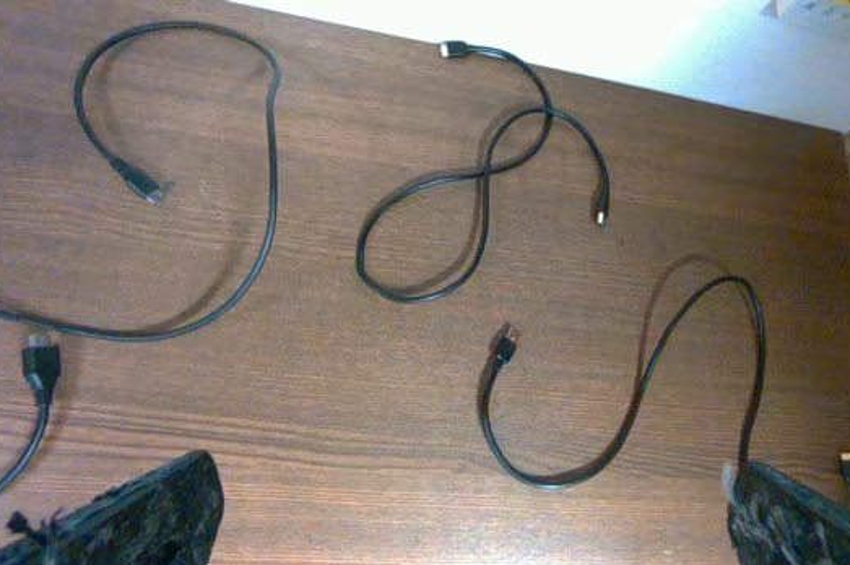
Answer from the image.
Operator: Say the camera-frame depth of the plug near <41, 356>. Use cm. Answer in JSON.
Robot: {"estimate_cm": 37.8}
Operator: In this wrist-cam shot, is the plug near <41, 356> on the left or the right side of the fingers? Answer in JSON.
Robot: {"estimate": "left"}
